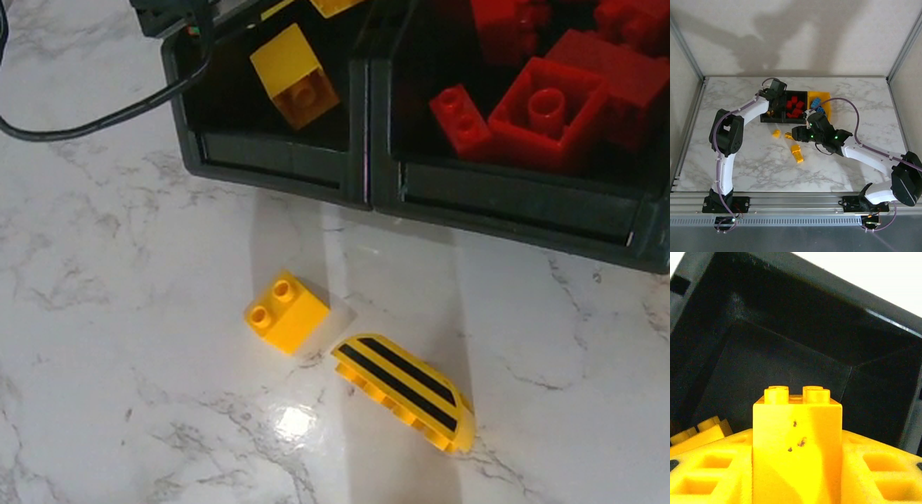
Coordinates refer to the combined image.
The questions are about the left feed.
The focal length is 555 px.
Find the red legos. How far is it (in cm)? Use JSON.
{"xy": [554, 98], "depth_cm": 21.5}
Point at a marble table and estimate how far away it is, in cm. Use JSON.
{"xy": [62, 336], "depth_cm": 36.0}
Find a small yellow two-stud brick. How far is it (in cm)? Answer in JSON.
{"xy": [286, 311], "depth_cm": 25.6}
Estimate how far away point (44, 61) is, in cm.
48.2
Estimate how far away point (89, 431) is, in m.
0.325
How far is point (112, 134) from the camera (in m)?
0.405
